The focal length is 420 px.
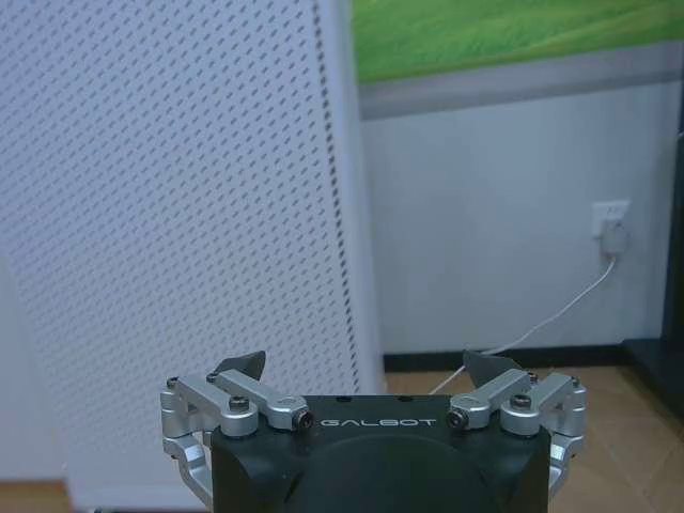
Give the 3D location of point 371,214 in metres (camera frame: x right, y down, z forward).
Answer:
(0.069, -0.124, 1.069)

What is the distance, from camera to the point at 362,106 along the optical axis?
101.4cm

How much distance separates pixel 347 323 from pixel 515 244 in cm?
64.6

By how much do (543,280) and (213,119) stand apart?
0.89 metres

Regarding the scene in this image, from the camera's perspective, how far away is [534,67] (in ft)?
3.12

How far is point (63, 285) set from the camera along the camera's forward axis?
24.54 inches

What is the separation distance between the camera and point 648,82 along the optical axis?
3.058ft

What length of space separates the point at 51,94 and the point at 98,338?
349 mm

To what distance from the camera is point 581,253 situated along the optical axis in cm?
104.3

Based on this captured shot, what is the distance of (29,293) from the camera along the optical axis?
2.082ft

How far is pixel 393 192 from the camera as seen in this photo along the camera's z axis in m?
1.06

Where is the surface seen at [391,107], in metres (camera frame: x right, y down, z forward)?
(0.114, -0.375, 1.010)

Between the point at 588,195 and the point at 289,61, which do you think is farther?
the point at 588,195

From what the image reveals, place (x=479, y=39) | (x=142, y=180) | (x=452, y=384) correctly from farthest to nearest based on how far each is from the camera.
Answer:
(x=452, y=384) → (x=479, y=39) → (x=142, y=180)

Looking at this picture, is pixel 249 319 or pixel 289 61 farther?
pixel 249 319

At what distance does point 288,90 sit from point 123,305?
38.9 centimetres

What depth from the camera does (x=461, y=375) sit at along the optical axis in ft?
3.71

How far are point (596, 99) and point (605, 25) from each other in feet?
0.51

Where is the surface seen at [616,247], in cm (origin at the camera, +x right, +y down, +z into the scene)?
(64.6, -3.8, 99.5)

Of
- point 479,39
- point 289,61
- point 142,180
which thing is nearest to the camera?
point 289,61

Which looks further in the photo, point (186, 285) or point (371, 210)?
point (371, 210)

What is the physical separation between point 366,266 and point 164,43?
38.6 cm

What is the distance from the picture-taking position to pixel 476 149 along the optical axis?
101.2 cm
